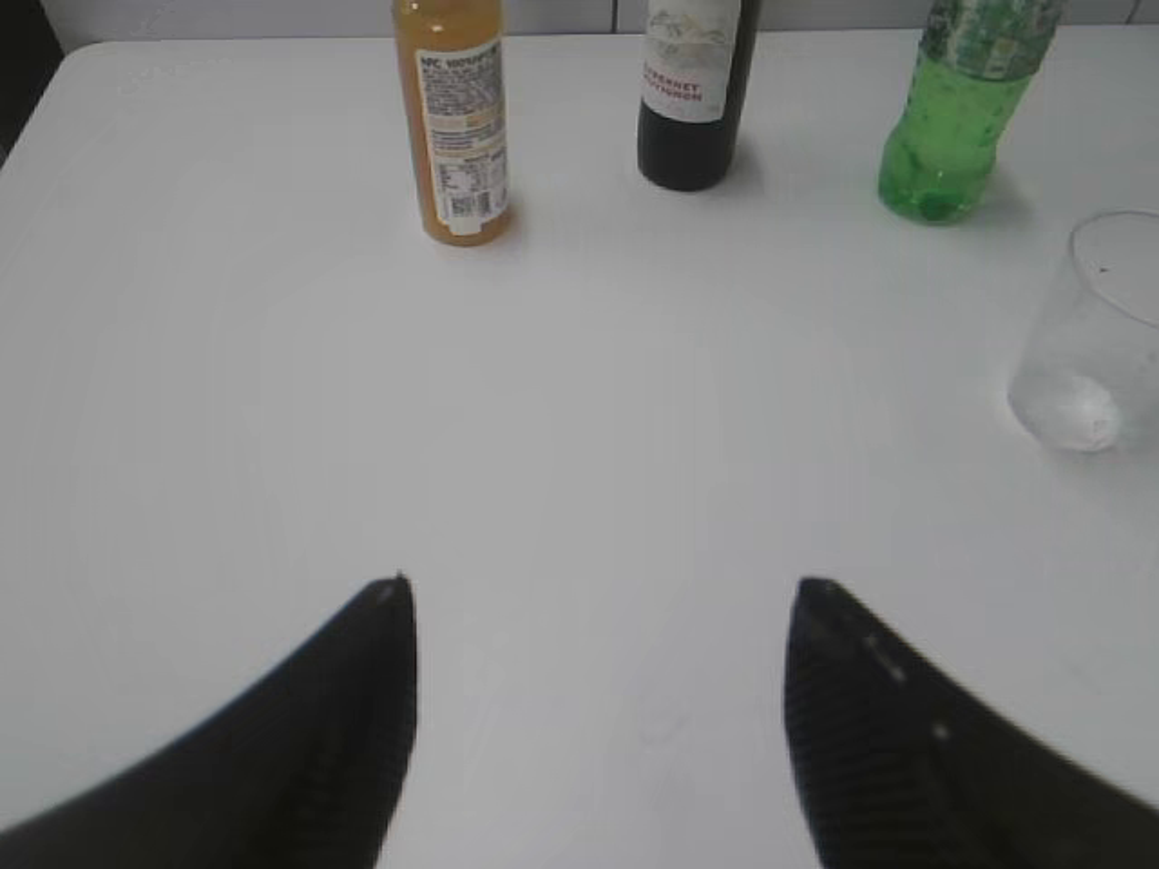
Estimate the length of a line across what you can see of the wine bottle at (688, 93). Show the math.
Actual span ≈ 5.6 cm
Endpoints: (643, 90), (742, 97)
Apparent span = √((742 - 643)² + (97 - 90)²) = 99 px
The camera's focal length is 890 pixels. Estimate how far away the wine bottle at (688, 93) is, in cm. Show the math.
Depth = focal length × actual span / apparent span = 890 × 5.6 / 99 = 50.3 cm
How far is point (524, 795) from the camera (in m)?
0.321
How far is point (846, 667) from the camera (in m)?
0.096
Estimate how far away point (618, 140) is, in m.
0.579
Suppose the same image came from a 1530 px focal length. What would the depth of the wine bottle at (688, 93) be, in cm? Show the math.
Depth = focal length × actual span / apparent span = 1530 × 5.6 / 99 = 86.5 cm
